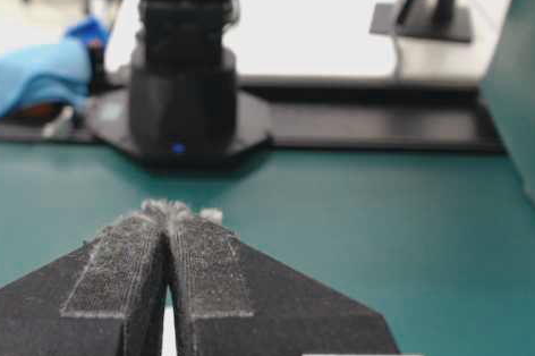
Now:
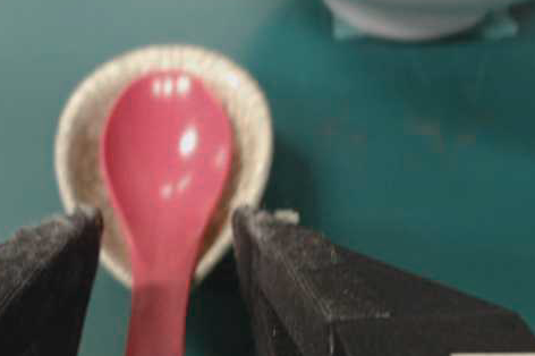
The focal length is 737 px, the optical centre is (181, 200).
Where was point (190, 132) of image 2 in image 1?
out of view
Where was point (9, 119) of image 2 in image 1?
out of view
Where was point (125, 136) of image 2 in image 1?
out of view
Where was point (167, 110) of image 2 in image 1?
out of view
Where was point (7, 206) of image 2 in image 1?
out of view
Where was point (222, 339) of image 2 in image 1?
out of view
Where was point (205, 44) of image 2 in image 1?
out of view
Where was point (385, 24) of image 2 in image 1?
out of view
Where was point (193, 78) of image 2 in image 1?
out of view
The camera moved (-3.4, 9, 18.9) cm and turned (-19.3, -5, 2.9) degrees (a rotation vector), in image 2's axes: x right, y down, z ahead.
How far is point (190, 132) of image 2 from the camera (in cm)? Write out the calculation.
In image 1: out of view, so can't triangulate
Estimated depth ≈ 21.6 cm
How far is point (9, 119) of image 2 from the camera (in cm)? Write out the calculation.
In image 1: out of view, so can't triangulate
Estimated depth ≈ 25.7 cm
